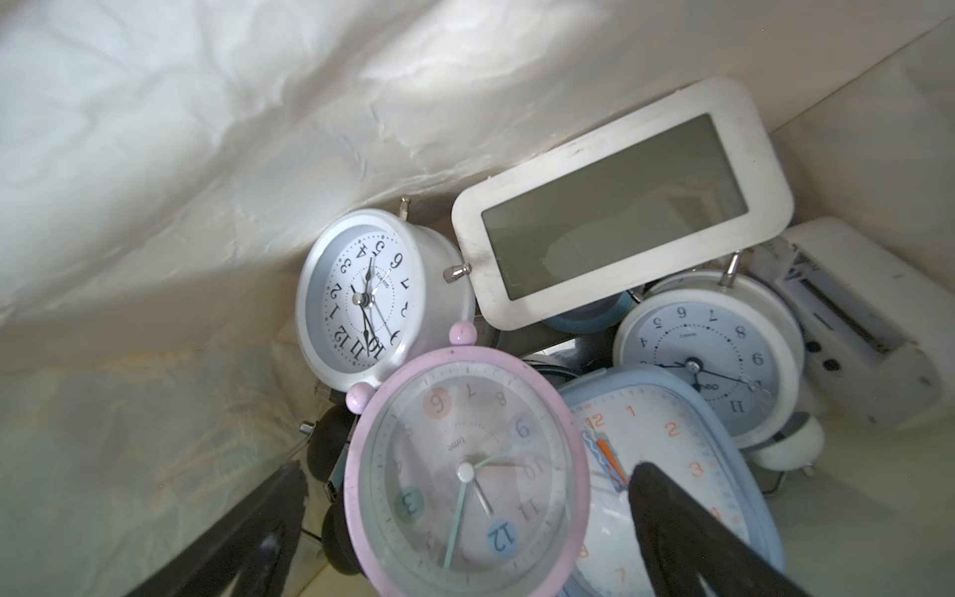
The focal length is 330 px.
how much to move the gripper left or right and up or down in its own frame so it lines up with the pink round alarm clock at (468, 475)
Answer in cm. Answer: To center the pink round alarm clock at (468, 475) on the tool axis, the gripper moves 0.1 centimeters to the left and 2.5 centimeters down.
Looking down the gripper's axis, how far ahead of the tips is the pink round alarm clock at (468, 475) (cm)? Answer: The pink round alarm clock at (468, 475) is 2.1 centimeters ahead.
